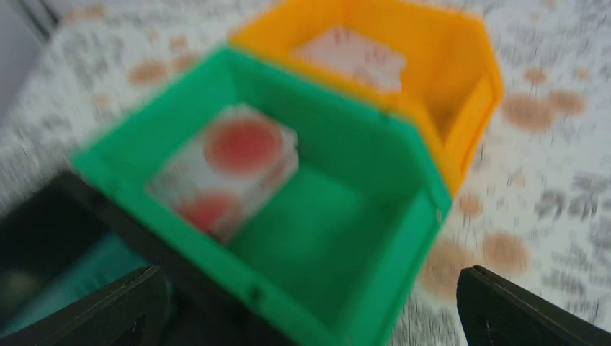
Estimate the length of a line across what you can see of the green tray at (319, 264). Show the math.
Actual size ≈ 17.8 cm
Edges: (167, 90), (413, 279)
Size in pixels = √((413 − 167)² + (279 − 90)²) = 310 px
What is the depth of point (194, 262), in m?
0.128
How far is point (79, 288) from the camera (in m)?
0.174
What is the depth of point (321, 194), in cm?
23.1
